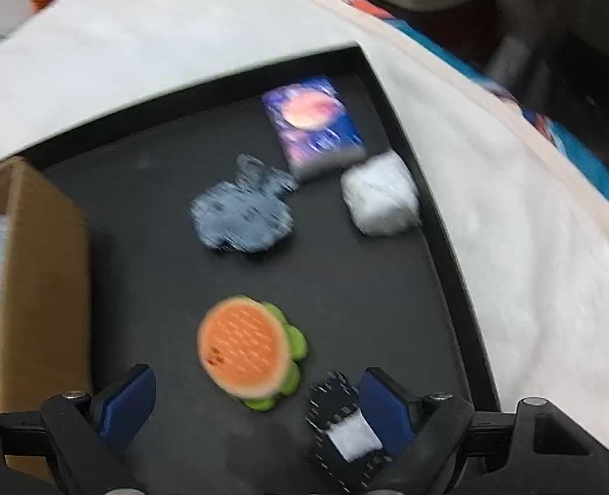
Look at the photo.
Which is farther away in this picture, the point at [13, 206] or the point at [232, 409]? the point at [232, 409]
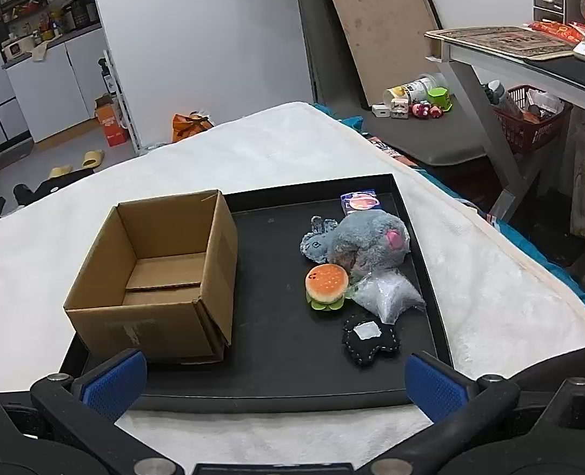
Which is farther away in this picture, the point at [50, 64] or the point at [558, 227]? the point at [50, 64]
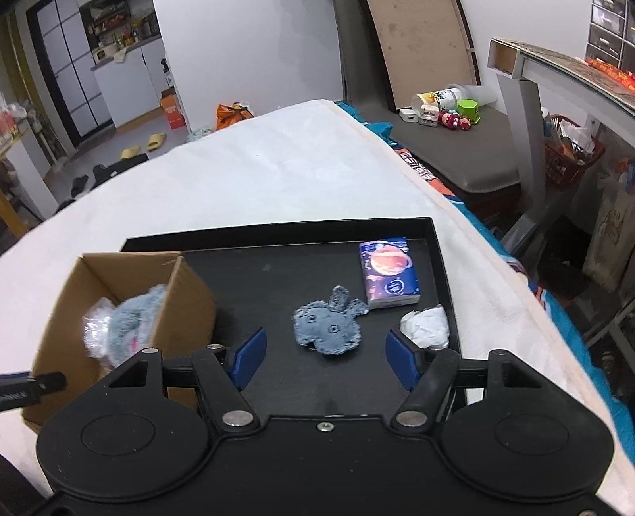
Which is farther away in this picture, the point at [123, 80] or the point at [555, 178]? the point at [123, 80]
